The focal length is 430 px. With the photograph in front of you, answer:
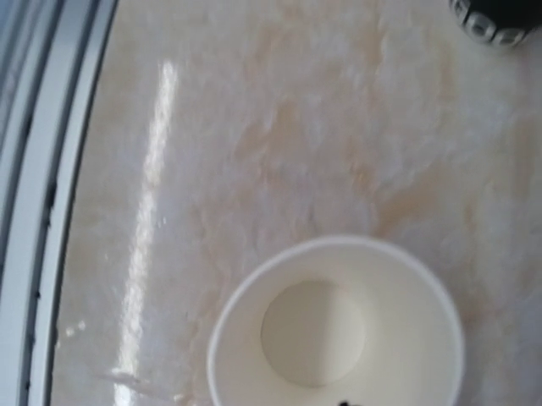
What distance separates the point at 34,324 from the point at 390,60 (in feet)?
0.95

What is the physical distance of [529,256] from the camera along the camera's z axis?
25.0cm

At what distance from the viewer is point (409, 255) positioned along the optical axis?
25.3 cm

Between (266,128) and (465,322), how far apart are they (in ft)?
0.57

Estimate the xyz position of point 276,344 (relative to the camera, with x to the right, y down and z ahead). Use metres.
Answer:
(0.006, 0.083, 0.246)

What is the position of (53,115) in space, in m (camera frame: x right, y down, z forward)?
(-0.146, -0.060, 0.275)

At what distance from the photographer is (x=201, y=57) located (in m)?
0.28

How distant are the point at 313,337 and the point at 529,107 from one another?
8.40 inches

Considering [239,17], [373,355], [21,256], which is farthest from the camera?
[239,17]

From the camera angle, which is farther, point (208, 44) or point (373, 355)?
point (208, 44)

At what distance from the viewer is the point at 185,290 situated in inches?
9.95

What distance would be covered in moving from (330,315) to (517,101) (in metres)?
0.19

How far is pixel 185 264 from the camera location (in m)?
0.26

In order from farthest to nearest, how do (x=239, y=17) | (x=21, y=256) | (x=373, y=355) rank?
(x=239, y=17) > (x=21, y=256) > (x=373, y=355)

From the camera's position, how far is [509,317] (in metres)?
0.24

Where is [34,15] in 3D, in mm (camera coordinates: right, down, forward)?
(-177, -143, 289)

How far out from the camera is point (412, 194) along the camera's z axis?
0.852 feet

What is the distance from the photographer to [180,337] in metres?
0.25

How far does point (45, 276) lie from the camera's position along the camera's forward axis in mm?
256

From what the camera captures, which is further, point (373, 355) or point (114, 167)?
point (114, 167)

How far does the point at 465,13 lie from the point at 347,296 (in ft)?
0.65

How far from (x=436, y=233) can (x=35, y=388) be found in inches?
10.64
